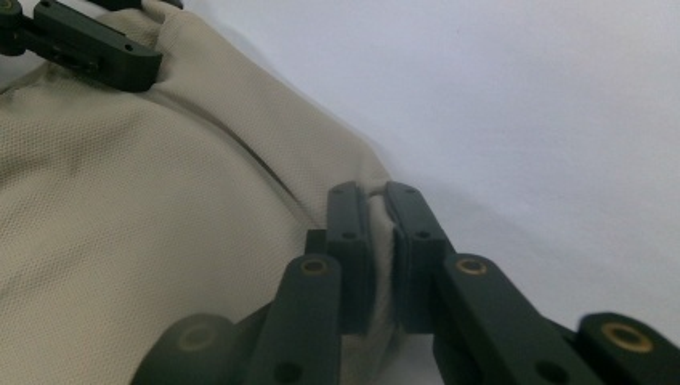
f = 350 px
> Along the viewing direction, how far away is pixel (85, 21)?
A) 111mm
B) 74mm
A) 111mm
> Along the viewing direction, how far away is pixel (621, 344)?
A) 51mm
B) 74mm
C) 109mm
A) 51mm
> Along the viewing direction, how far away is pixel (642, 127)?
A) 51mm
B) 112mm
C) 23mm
B) 112mm
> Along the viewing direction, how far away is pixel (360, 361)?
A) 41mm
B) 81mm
B) 81mm
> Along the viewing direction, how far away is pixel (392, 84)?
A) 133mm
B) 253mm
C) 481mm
A) 133mm
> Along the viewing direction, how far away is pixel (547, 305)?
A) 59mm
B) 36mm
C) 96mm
C) 96mm
